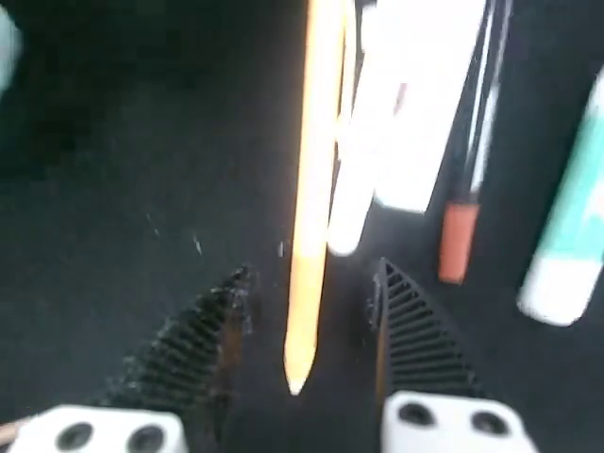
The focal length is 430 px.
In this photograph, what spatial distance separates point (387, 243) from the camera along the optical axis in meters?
0.153

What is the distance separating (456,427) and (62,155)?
0.129 metres

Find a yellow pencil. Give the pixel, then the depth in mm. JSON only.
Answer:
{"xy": [316, 142], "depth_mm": 130}

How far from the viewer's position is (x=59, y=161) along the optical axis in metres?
0.134

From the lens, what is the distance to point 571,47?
14.2cm

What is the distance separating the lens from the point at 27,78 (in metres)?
0.127

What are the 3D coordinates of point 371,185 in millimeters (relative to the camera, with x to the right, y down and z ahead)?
(24, -11, 138)

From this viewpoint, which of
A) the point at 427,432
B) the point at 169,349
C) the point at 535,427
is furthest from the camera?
the point at 535,427

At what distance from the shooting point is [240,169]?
0.140 metres

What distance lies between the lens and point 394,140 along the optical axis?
0.133 meters

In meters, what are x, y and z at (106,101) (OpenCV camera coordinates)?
(-0.058, -0.036, 0.131)

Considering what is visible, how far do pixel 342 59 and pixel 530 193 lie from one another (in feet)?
0.278

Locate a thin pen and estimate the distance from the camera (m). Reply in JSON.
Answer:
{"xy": [460, 240], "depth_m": 0.146}

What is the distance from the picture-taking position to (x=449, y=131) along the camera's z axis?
0.142 metres

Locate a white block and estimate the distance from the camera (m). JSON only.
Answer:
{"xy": [425, 94], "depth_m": 0.130}

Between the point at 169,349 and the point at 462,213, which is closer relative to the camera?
the point at 169,349

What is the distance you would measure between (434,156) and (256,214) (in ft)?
0.200

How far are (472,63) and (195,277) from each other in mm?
114

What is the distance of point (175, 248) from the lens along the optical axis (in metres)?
0.145

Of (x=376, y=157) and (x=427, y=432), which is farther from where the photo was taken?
(x=376, y=157)

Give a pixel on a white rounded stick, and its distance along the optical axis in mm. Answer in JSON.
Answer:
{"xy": [354, 188], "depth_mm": 137}
